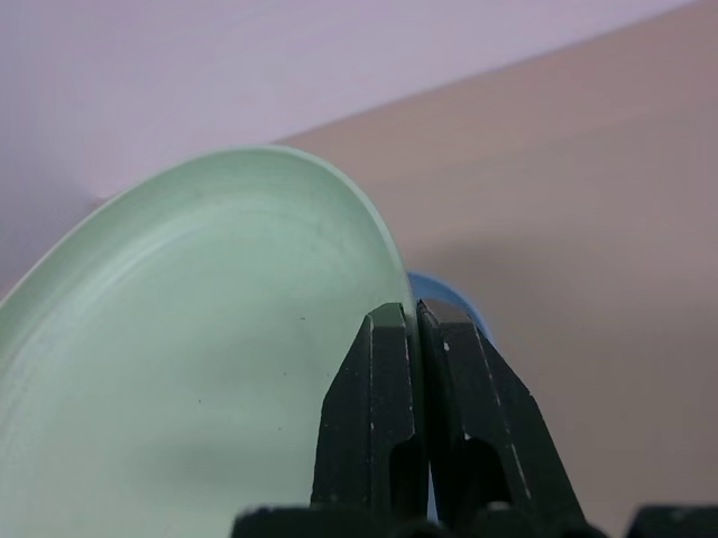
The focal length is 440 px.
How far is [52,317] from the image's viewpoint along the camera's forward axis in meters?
0.187

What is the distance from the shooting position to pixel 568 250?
270 millimetres

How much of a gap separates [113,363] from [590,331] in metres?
0.221

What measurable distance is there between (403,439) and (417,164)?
1.275ft

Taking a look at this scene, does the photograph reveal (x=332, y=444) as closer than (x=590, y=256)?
Yes

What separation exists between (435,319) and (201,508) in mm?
87

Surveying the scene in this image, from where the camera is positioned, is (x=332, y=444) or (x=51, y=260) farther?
(x=51, y=260)

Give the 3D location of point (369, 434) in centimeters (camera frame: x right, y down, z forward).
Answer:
(0.2, 2.3, 6.2)

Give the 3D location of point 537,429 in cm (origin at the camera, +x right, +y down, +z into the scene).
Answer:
(2.7, 2.3, 6.3)

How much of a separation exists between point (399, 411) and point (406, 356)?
11mm

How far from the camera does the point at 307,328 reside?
131 mm

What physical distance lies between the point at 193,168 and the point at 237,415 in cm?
10.0

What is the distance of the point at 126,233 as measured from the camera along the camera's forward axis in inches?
7.42

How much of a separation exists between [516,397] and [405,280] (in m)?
0.037

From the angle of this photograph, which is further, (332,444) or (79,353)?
(79,353)

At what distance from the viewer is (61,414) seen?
0.168m

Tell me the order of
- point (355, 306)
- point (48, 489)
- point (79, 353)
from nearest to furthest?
point (355, 306)
point (48, 489)
point (79, 353)

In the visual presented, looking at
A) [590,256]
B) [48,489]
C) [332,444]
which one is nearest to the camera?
[332,444]

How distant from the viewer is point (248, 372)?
13.4cm

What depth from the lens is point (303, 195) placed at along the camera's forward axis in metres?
0.151

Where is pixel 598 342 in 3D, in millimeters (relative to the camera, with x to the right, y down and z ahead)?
(123, 36, 219)

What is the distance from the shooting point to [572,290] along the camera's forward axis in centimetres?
24.7

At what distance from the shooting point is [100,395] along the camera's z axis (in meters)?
0.166
